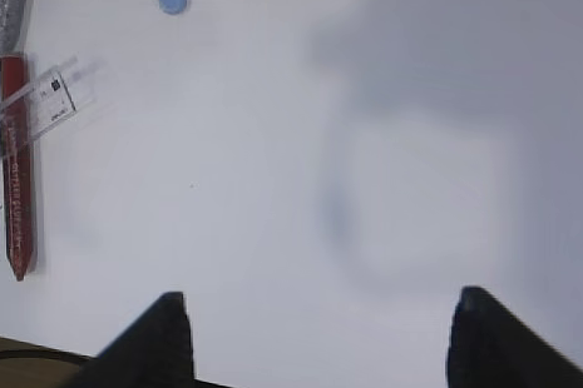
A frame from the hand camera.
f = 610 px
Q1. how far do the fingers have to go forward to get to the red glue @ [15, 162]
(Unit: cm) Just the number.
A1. 23.5

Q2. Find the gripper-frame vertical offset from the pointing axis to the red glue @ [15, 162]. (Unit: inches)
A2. 2.6 down

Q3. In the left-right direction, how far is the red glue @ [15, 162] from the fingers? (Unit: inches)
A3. 6.7 to the left

